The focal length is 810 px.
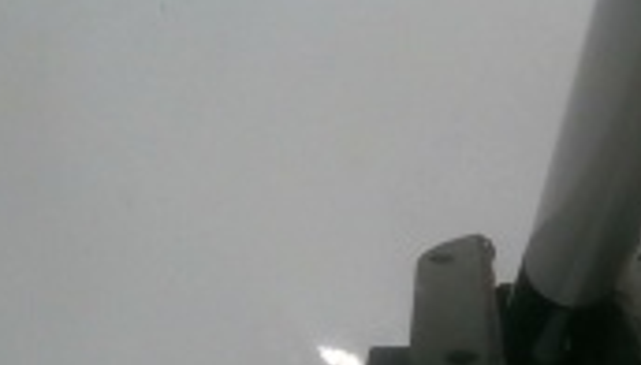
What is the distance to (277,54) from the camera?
0.175 m

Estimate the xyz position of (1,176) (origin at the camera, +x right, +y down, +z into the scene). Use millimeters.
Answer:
(-71, -1, 201)

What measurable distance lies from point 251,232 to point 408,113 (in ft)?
0.122

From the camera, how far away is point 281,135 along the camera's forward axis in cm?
16.4

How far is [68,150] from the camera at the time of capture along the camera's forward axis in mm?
194

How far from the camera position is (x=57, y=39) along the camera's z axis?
21.3 centimetres

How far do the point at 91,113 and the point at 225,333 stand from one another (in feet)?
0.230

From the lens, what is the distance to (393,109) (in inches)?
6.03

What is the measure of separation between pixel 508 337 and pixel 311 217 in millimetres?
64

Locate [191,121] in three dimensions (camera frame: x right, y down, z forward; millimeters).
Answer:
(-26, -12, 178)

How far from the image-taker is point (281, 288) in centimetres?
14.8

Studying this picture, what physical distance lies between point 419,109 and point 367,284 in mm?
34

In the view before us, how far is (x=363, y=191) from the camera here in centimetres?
14.8

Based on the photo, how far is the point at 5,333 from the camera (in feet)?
0.588

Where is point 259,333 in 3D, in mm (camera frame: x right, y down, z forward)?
(-11, 27, 146)

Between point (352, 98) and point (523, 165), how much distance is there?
0.040 m

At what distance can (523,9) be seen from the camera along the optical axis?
0.148 metres
